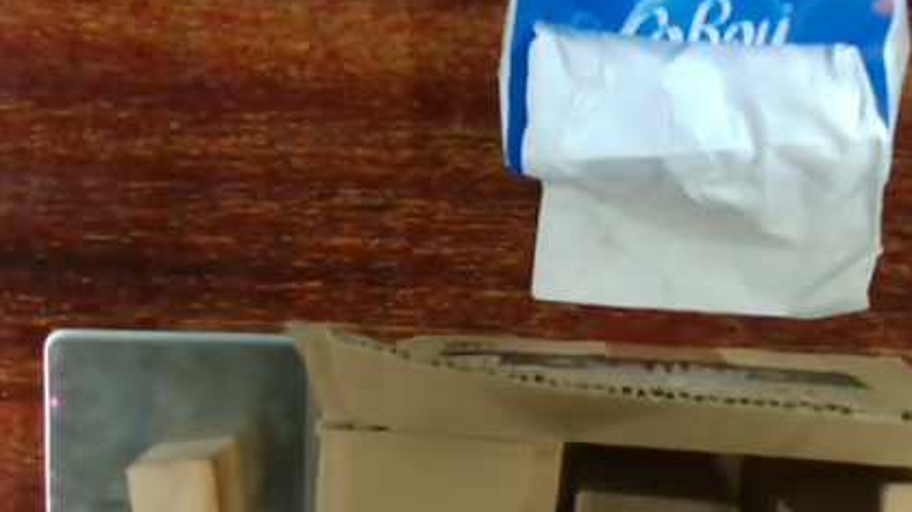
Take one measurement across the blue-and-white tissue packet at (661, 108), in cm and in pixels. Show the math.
Physical size: about 14.1 cm
Edges: (501, 98), (892, 124)
Size in the image = sqrt((892 - 501)^2 + (124 - 98)^2) = 392 px
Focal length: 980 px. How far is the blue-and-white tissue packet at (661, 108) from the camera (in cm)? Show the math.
Distance from the camera = focal length * physical size / size in the image = 980 * 14.1 / 392 = 35.2 cm
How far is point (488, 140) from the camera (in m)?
0.401
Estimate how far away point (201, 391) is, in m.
0.388
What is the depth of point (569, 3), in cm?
35.4
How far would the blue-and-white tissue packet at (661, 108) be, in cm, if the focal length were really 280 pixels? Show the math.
Distance from the camera = focal length * physical size / size in the image = 280 * 14.1 / 392 = 10.1 cm
